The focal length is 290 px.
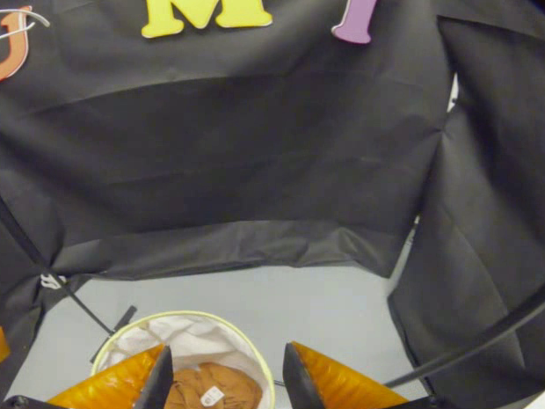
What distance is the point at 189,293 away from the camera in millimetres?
1206

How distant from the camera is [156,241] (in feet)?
3.741

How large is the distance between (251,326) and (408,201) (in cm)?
88.2

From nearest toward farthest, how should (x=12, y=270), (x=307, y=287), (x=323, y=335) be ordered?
(x=12, y=270)
(x=323, y=335)
(x=307, y=287)

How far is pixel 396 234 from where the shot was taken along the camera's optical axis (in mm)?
1188

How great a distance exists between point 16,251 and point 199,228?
78.0 cm

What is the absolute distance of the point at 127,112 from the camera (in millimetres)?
696

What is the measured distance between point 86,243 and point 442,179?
1369mm

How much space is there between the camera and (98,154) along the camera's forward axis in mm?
740

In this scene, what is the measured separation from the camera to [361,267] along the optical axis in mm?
1326

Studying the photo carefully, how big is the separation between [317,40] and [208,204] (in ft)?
2.520

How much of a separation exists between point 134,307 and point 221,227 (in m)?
0.608

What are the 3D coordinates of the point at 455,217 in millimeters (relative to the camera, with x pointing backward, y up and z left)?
(-805, -25, -625)

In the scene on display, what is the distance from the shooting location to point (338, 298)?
1195 millimetres

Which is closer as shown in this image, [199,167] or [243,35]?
[243,35]

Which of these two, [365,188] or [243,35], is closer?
[243,35]

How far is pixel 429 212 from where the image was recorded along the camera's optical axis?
0.942 metres

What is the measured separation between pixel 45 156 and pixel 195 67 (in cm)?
53.3

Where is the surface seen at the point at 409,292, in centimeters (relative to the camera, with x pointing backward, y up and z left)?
(-104.7, -39.6, -59.9)

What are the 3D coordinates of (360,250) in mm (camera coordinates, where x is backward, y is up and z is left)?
(-1284, -234, -428)

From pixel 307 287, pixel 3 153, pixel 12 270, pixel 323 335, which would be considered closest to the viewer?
pixel 3 153

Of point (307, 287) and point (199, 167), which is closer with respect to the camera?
point (199, 167)

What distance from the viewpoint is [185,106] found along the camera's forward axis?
2.432 ft
